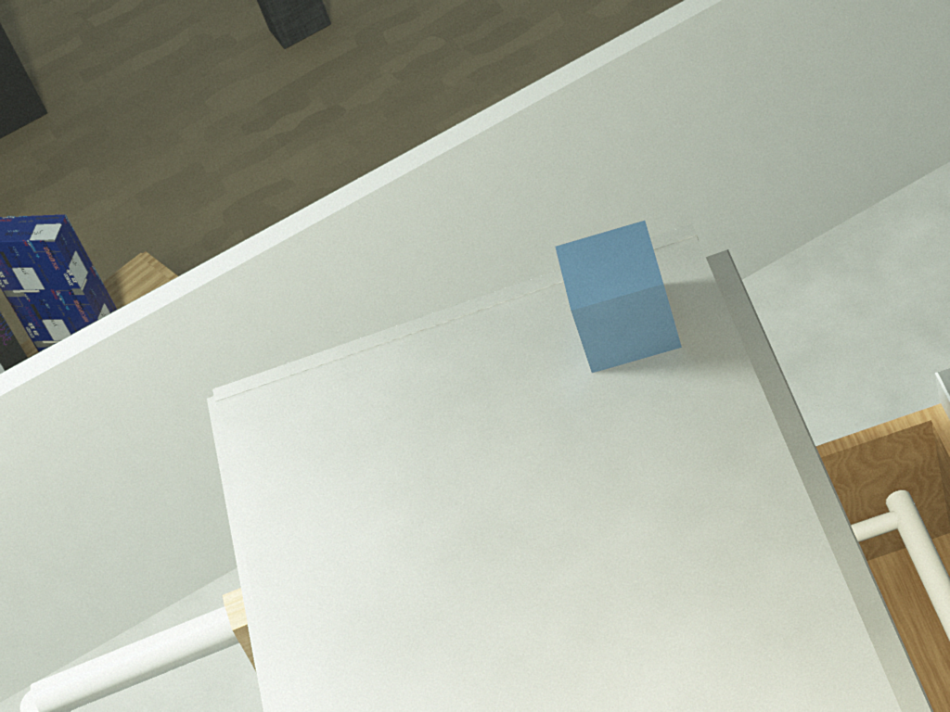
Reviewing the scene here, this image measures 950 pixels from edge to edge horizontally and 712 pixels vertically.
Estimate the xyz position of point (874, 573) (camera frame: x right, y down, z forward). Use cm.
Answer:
(20.7, 11.3, 117.7)

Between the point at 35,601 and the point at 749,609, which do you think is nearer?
the point at 749,609

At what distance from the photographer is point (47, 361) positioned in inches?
63.70

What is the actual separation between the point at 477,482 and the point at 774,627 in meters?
0.151

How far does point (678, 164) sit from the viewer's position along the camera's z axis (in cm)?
177.4

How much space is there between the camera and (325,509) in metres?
0.964

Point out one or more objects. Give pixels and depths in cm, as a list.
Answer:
- cube (617, 297): 94.6 cm

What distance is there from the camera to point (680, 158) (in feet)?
5.810

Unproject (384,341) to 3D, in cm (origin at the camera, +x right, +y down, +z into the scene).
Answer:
(-4.1, -0.6, 102.1)

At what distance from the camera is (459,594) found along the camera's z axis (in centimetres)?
91.5

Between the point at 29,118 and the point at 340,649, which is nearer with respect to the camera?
the point at 340,649

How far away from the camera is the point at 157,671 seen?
4.162ft

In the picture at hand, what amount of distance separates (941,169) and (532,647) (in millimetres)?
1123

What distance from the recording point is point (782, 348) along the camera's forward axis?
5.987ft

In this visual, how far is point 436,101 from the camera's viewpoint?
3.576 meters

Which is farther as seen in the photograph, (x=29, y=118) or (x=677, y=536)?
(x=29, y=118)

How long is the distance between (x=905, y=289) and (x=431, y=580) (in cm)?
99.1

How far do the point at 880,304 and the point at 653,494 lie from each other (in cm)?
94.5
